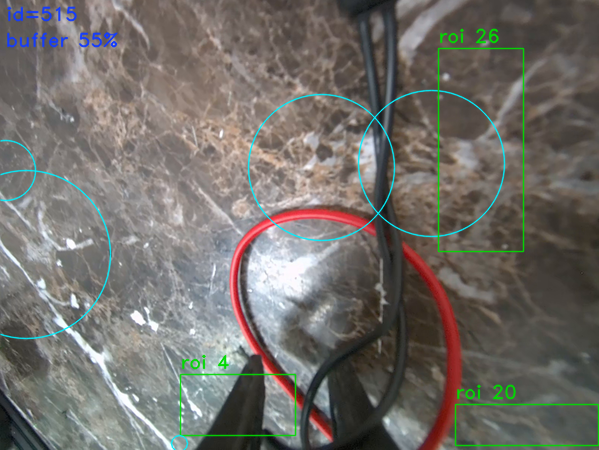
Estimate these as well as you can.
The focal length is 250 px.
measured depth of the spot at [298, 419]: 0.111 metres
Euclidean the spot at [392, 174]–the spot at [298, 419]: 0.104 metres
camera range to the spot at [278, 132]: 0.088 metres
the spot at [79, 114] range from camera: 0.127 metres
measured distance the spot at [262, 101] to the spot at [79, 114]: 0.107 metres
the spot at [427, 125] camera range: 0.071 metres
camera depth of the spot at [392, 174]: 0.077 metres
